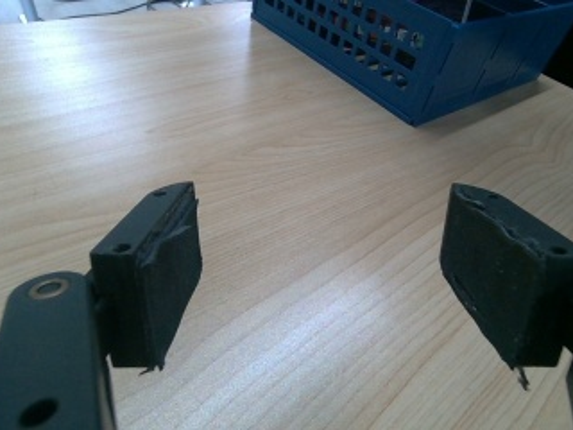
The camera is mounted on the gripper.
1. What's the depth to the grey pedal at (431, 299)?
not in frame
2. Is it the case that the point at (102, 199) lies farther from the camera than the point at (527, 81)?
no
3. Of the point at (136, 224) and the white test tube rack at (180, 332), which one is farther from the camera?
no white test tube rack visible
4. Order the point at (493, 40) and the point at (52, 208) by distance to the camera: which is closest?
the point at (52, 208)
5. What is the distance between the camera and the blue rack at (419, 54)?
31 cm
